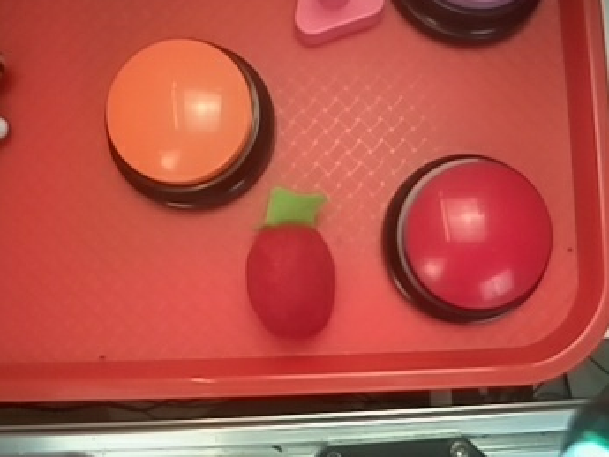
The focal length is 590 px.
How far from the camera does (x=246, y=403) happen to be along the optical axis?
0.296 meters

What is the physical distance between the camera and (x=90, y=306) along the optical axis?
31.2 cm

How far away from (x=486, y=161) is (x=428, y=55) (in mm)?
80

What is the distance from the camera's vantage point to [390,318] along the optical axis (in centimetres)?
30.0

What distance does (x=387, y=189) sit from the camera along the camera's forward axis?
31.1 centimetres

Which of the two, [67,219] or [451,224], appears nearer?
[451,224]

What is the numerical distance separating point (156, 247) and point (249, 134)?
0.080 m

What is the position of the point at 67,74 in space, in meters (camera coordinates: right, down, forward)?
(-0.130, -0.085, 0.333)

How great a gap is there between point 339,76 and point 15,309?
0.704 ft

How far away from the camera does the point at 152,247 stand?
1.034 feet

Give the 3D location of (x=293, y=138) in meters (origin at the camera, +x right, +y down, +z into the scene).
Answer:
(-0.006, -0.048, 0.319)

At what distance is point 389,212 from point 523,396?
4.65 inches

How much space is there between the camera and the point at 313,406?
0.293 metres

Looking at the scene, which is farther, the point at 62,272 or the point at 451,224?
the point at 62,272

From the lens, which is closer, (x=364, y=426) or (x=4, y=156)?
(x=364, y=426)

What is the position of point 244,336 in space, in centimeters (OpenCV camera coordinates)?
(-3.2, 5.6, 30.4)

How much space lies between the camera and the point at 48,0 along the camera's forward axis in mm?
340

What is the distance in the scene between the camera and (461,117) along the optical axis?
1.037ft

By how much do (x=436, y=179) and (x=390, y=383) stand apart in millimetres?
103

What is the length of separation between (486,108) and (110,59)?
20.8 cm

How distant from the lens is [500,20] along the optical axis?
0.301 metres
